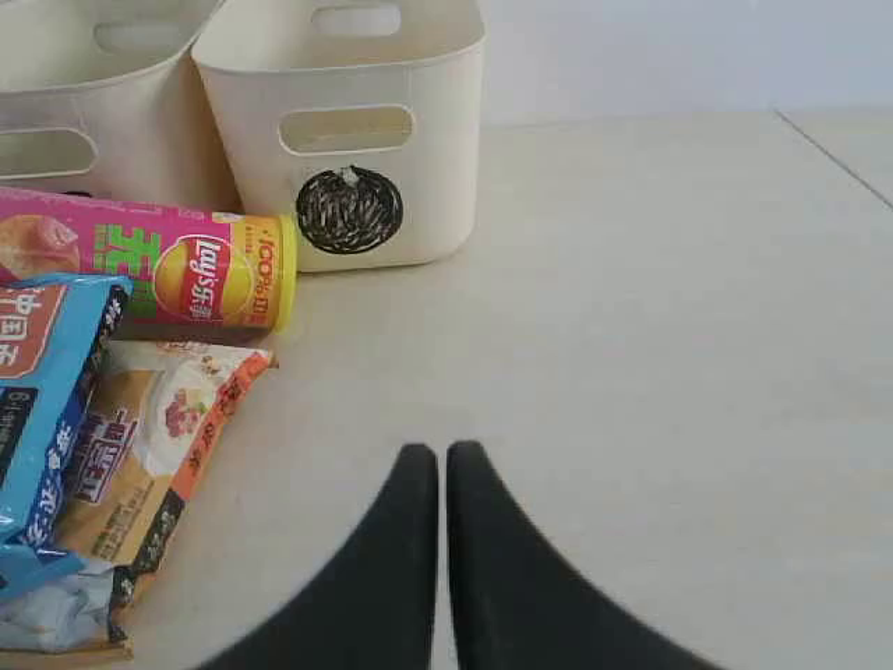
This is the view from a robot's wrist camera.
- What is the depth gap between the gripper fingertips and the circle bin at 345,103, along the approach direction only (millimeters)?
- 305 millimeters.
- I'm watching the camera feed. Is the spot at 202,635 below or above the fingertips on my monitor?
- Below.
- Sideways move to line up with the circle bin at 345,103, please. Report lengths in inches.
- Left 2 inches.
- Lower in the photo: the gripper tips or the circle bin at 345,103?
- The gripper tips.
